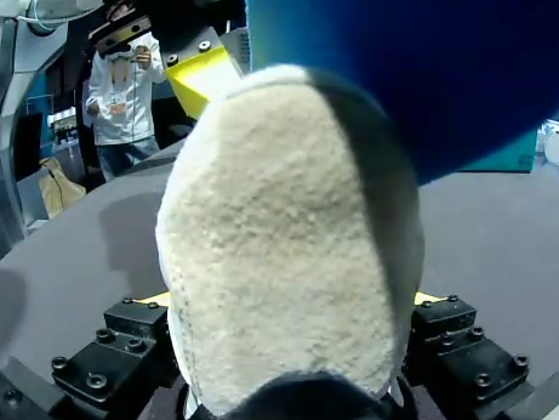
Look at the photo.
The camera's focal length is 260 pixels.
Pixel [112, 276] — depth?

About 0.174 m

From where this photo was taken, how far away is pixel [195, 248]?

About 0.057 m

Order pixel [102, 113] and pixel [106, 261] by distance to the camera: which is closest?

Pixel [106, 261]

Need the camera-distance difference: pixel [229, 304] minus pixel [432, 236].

About -0.157 m

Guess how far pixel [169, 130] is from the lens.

About 2.395 m

